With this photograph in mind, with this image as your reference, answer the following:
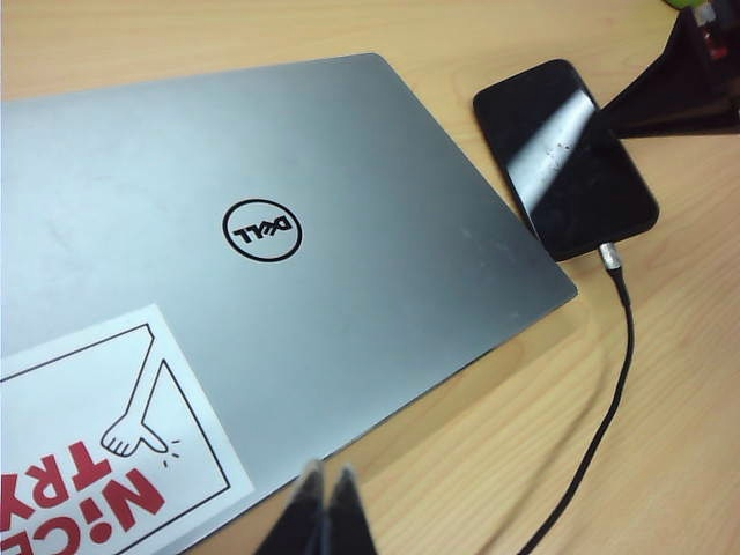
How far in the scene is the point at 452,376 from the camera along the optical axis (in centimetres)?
27.0

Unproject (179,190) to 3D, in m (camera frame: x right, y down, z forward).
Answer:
(-0.101, -0.045, 0.266)

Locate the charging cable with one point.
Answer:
(622, 383)

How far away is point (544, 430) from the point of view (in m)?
0.288

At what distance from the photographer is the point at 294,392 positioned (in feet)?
0.755

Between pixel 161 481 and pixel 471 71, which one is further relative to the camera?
pixel 471 71

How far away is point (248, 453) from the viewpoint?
0.689 ft

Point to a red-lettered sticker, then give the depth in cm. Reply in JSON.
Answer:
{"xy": [80, 461], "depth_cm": 18.9}

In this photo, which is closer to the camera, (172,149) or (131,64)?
(172,149)

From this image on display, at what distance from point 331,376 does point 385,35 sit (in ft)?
1.083

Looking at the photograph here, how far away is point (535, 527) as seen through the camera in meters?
0.256

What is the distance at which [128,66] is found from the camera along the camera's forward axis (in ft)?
1.080

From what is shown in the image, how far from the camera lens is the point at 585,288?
1.192 feet

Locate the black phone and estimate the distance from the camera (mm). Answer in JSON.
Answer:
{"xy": [567, 155], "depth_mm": 381}

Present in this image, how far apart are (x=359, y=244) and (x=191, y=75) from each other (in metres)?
0.145

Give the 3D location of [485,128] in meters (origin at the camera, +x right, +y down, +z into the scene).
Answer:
(0.083, -0.118, 0.414)

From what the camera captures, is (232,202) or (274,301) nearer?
(274,301)

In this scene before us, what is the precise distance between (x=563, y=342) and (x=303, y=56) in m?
0.278

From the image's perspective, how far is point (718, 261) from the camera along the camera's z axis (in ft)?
1.427

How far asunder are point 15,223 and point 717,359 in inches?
16.74
